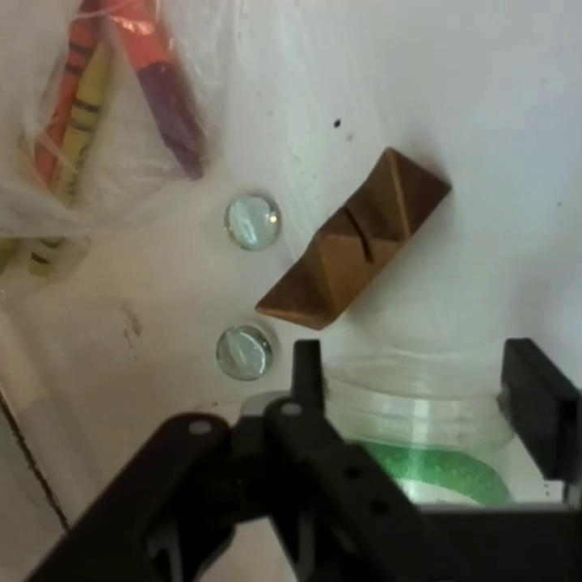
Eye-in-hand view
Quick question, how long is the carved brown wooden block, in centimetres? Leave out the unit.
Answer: 5.9
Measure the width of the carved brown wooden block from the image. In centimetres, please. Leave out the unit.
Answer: 2.1
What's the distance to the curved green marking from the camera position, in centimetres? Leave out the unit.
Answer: 19.2
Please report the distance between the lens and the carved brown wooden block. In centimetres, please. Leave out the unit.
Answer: 16.6
